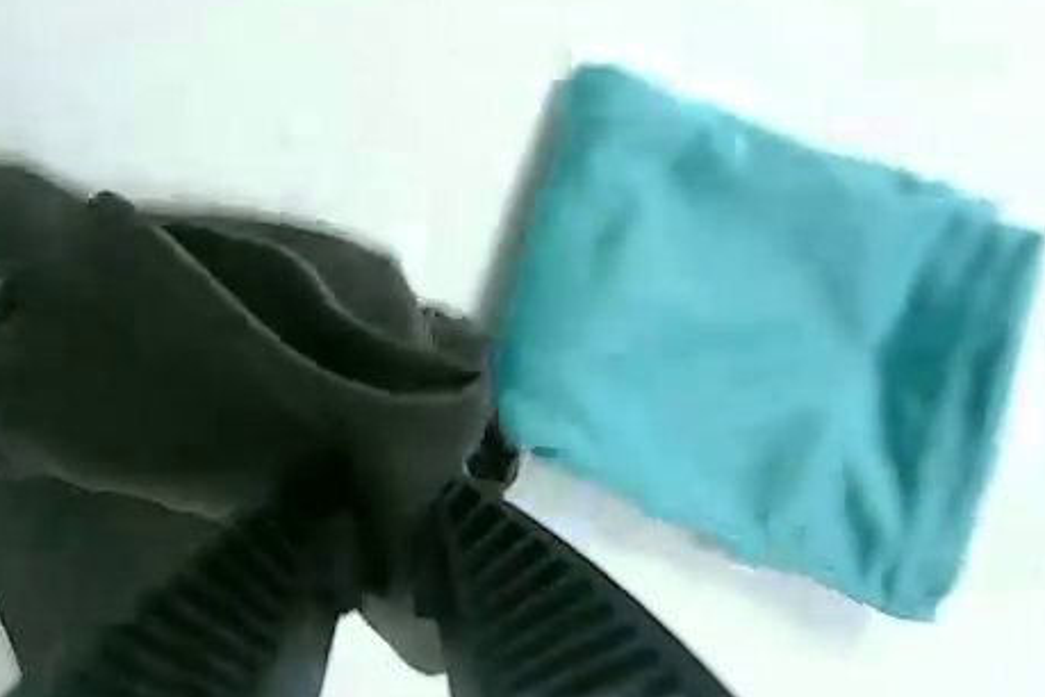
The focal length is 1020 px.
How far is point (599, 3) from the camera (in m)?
0.36
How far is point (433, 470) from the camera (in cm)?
12.7
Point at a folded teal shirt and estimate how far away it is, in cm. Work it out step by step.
Location: (756, 335)
Edges: (501, 249), (997, 429)
Size in the image = sqrt((997 - 501)^2 + (429 - 249)^2) = 528 px
Real size: about 16.5 cm
Depth = focal length * real size / size in the image = 1020 * 16.5 / 528 = 31.9 cm
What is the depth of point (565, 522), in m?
0.33
